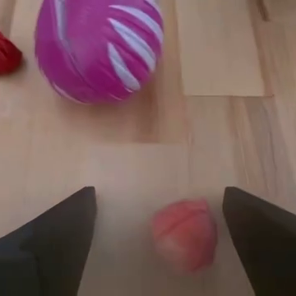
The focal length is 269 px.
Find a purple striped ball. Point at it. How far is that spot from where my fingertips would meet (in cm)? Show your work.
Where the fingertips would meet: pixel (165, 195), depth: about 10.9 cm
Purple striped ball: pixel (97, 45), depth: about 9.2 cm
Forward = object depth - fingertip depth = 9.2 - 10.9 = -1.7 cm
Right of the fingertips: about -2.5 cm
Down from the fingertips: about -5.4 cm
Total distance = sqrt(forward^2 + right^2 + down^2) = sqrt((-1.7)^2 + (-2.5)^2 + (-5.4)^2) = 6.2 cm
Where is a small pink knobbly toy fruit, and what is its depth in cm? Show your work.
Location: (183, 234)
Opposite edges: (176, 202), (196, 271)
Span in pixels = sqrt((196 - 176)^2 + (271 - 202)^2) = 72 px
Real span: about 2.5 cm
Depth = focal length * real span / span in pixels = 269 * 2.5 / 72 = 9.3 cm
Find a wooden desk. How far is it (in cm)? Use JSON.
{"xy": [289, 123], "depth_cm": 12.2}
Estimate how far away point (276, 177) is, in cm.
11.2
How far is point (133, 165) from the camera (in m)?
0.11
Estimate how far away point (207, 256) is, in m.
0.10
